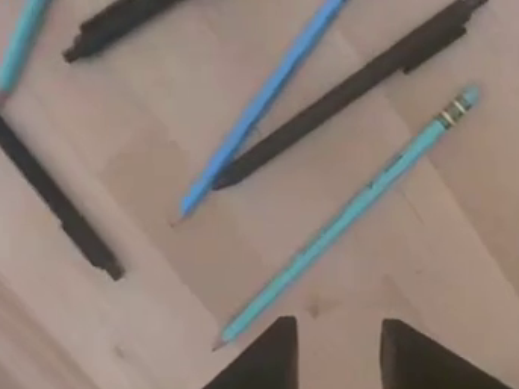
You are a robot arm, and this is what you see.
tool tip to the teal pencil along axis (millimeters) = 137
